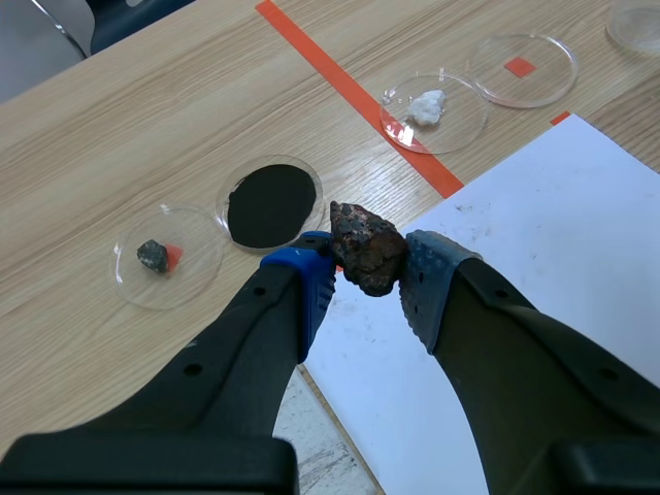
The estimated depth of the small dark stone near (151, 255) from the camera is 30.4 centimeters.
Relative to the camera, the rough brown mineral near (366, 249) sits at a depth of 13.9 centimeters.
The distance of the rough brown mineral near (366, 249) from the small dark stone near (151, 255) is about 22.2 centimeters.
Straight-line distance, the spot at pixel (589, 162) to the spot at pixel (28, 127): 52.6 centimeters.
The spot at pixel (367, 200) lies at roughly 32.2 centimeters from the camera.
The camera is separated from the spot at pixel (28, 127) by 41.3 centimeters.
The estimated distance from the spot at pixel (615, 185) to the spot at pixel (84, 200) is 43.9 centimeters.
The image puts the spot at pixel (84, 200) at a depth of 36.1 centimeters.
